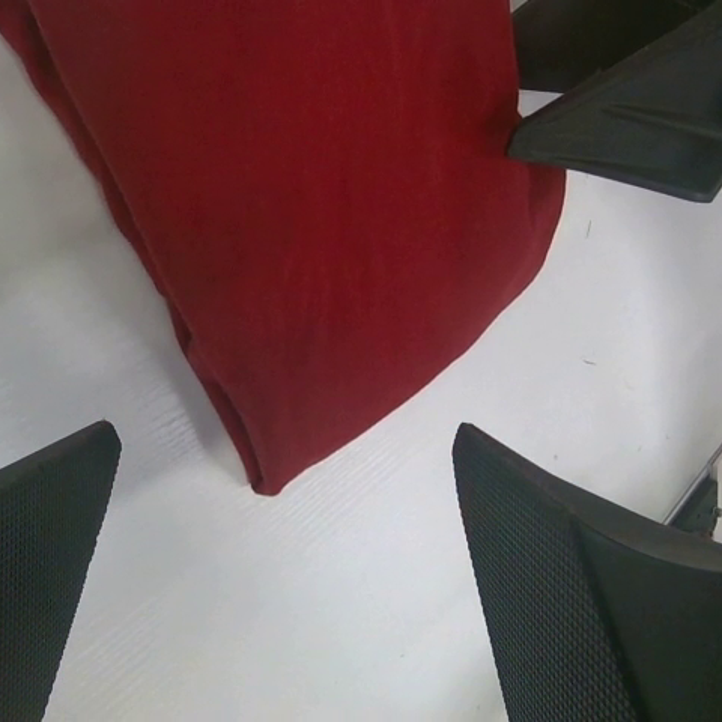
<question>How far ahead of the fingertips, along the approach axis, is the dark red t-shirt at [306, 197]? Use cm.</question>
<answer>9.4 centimeters</answer>
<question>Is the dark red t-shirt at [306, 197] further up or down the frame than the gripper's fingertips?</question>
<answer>up</answer>
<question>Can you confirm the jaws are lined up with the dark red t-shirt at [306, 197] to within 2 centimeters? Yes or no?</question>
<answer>yes</answer>
